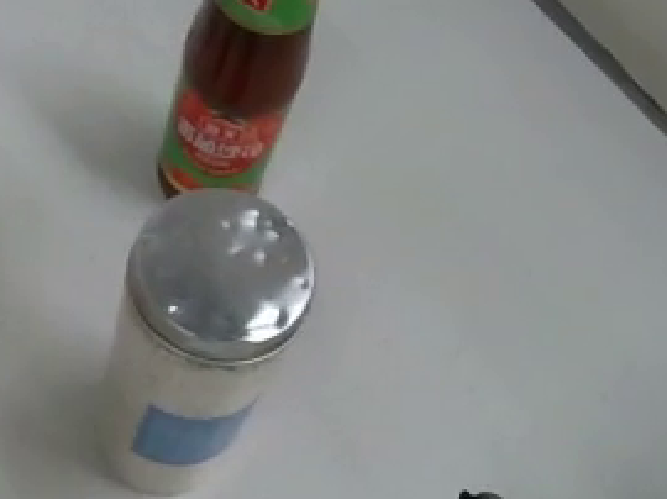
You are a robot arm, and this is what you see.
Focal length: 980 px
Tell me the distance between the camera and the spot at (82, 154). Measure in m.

0.482 metres

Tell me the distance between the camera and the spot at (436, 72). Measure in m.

0.580 metres

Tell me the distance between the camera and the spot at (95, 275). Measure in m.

0.450 metres

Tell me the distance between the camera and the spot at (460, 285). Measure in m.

0.510 metres

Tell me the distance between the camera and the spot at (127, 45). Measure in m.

0.525 metres

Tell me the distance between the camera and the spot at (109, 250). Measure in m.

0.460 metres

